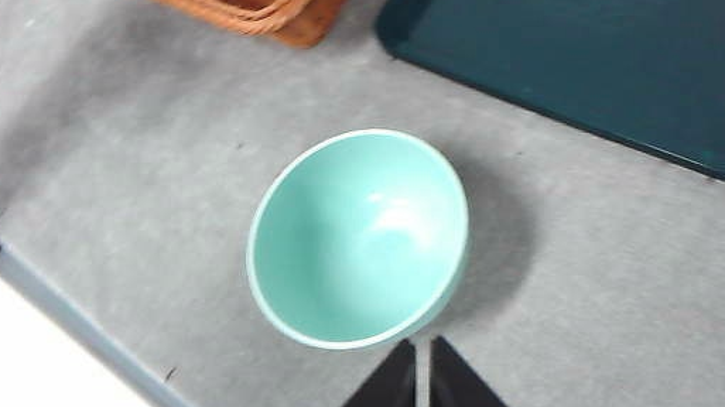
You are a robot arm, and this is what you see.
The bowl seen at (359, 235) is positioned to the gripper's left.
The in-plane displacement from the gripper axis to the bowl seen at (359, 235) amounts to 37 mm left and 83 mm down.
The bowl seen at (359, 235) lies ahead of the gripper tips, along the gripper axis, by 248 mm.
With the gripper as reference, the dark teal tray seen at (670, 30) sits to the right.
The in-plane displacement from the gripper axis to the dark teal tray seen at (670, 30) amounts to 146 mm right and 33 mm up.
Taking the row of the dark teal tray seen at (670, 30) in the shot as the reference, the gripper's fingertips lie below it.
